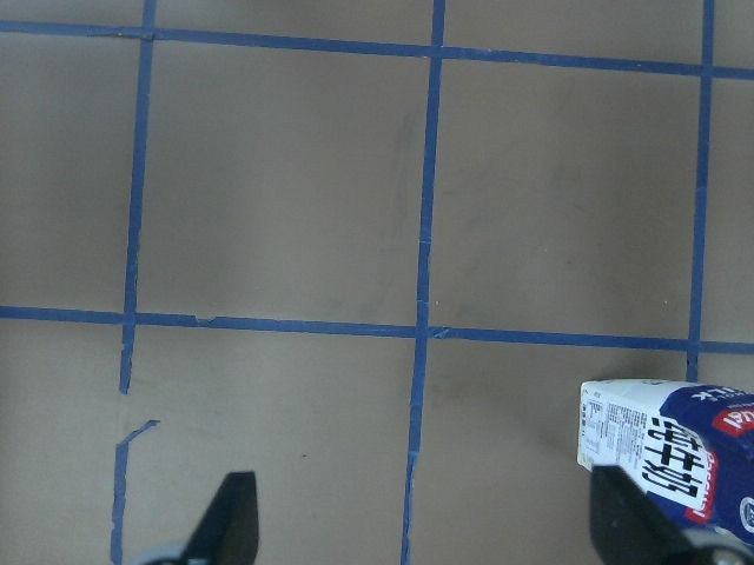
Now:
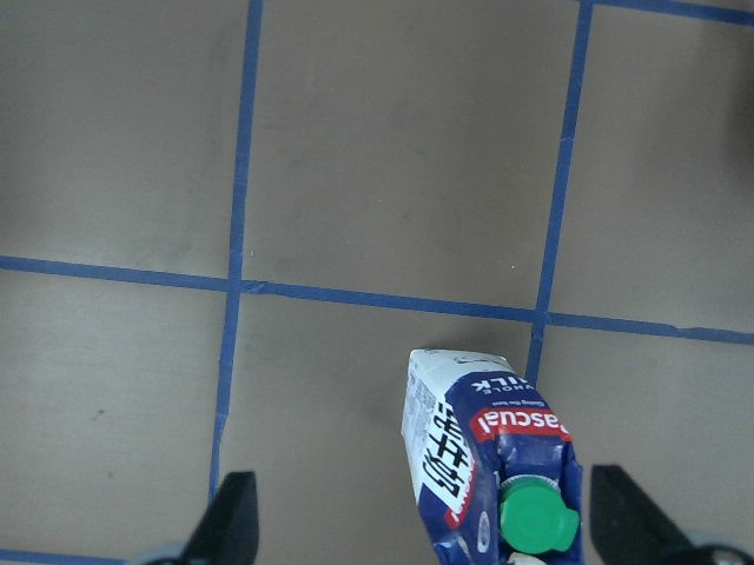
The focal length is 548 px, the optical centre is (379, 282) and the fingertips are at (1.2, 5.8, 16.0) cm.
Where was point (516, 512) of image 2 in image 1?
out of view
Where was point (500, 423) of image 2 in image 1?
[744, 420]
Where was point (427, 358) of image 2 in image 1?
[607, 386]
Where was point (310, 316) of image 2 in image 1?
[489, 356]
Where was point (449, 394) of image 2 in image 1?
[665, 408]
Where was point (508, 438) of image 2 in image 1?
out of view
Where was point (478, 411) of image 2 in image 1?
[717, 414]
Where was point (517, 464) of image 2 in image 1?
out of view
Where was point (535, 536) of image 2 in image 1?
out of view
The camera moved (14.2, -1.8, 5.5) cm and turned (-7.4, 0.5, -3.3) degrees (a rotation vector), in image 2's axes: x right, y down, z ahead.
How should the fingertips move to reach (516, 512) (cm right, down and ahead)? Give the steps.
Match in image 1: out of view, so can't triangulate
Depth ≈ 24.3 cm
Right of the camera = (x - centre x) * depth / focal length = (516 - 379) * 24.3 / 548 = 6.1 cm
Down from the camera = (y - centre y) * depth / focal length = (512 - 282) * 24.3 / 548 = 10.2 cm
Offset = (right, down, depth) - fingertips = (6.1, 10.2, 24.3) - (1.2, 5.8, 16.0) = (4.9, 4.4, 8.3) cm
Between the fingers? no
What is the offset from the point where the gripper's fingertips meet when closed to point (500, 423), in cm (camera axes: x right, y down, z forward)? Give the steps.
Match in image 1: (744, 420)
Lens distortion: small
With the camera's turn undone = (744, 420) rotated by (7.4, -0.5, 3.3) degrees = (722, 366)
Shift in x = 722 - 500 = 222 px
Pixels from centre = 722 - 379 = 343 px
Depth = (focal length * move right - pixels from centre * move ahead) / shift = (548 * 14.2 - 343 * 5.5) / 222 = (7781.6 - 1886.5) / 222 = 5895.1 / 222 = 26.6 cm
Right of the camera = (x - centre x) * depth / focal length = (500 - 379) * 26.6 / 548 = 5.9 cm
Down from the camera = (y - centre y) * depth / focal length = (423 - 282) * 26.6 / 548 = 6.8 cm
Offset = (right, down, depth) - fingertips = (5.9, 6.8, 26.6) - (1.2, 5.8, 16.0) = (4.7, 1.0, 10.6) cm
Between the fingers? no
